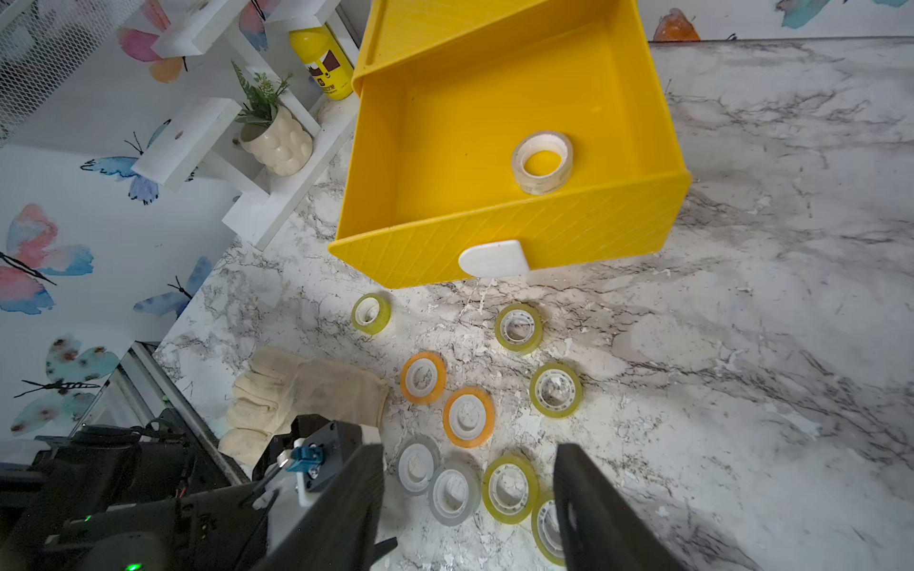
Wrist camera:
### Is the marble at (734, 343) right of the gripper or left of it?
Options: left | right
right

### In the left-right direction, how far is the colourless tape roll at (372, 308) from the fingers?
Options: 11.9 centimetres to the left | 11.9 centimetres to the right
11.9 centimetres to the left

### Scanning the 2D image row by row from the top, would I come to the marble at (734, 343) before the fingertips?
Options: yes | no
yes

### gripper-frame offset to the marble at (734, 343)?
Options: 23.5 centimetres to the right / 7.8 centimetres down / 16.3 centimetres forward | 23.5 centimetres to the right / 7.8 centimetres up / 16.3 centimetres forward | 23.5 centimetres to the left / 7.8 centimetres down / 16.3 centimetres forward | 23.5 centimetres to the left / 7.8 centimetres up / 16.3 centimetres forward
23.5 centimetres to the right / 7.8 centimetres down / 16.3 centimetres forward

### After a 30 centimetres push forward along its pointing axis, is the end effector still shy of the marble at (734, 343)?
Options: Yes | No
No

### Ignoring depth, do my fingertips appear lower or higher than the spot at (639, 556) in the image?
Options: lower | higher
higher

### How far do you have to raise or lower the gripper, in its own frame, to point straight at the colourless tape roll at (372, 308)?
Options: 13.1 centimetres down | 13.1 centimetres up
13.1 centimetres down

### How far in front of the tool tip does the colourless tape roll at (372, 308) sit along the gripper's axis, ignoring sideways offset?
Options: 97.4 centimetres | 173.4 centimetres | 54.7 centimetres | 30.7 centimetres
30.7 centimetres

